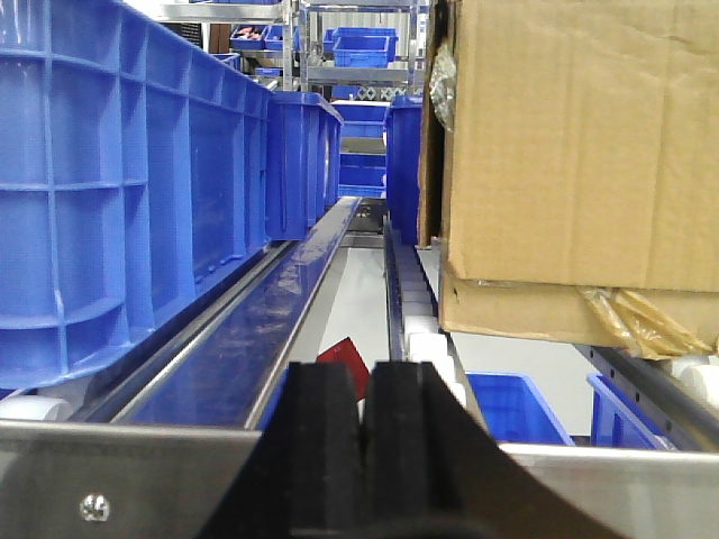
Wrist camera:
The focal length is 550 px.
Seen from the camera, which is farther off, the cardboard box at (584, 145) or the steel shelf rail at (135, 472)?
cardboard box
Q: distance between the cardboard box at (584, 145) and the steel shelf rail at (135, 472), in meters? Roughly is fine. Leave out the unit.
0.26
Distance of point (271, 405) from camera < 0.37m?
yes
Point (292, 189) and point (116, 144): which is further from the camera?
point (292, 189)
